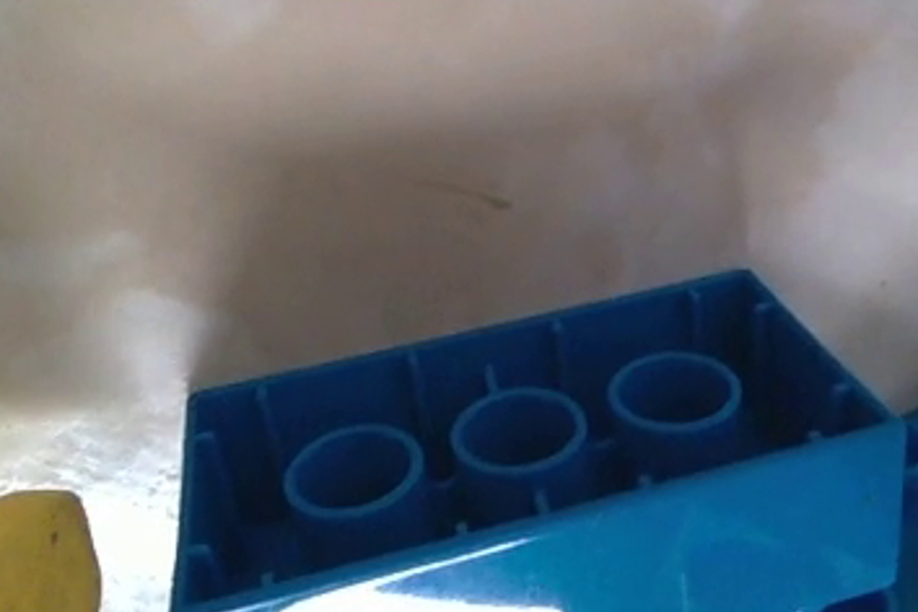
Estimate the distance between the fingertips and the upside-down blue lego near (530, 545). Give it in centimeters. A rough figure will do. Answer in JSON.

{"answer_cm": 1}

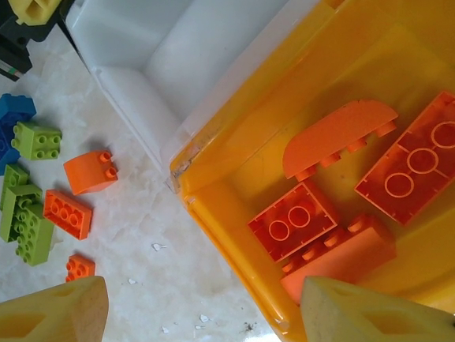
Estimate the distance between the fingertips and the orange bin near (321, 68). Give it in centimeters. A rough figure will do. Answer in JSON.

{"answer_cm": 13}

